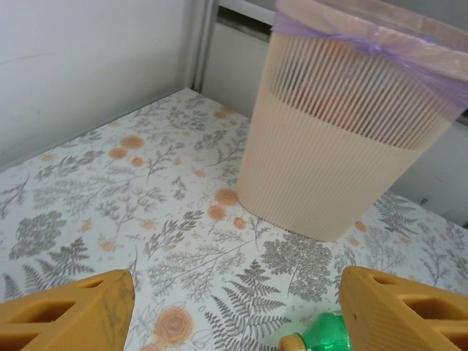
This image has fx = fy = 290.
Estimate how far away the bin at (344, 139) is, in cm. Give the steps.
True size ≈ 20.5 cm
Opposite edges: (256, 100), (437, 139)
Size in the image = √((437 - 256)² + (139 - 100)²) = 185 px
Distance = focal length · true size / size in the image = 290 · 20.5 / 185 = 32.1 cm
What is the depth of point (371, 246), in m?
0.472
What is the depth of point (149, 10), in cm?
58.4
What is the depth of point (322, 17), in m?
0.261
